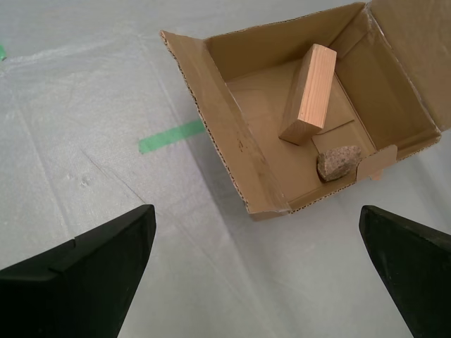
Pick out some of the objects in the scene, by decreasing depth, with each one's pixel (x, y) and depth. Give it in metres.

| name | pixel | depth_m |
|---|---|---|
| brown rock | [332, 164] | 0.383 |
| cardboard box | [390, 98] | 0.380 |
| green tape strip | [173, 135] | 0.372 |
| wooden block | [304, 117] | 0.343 |

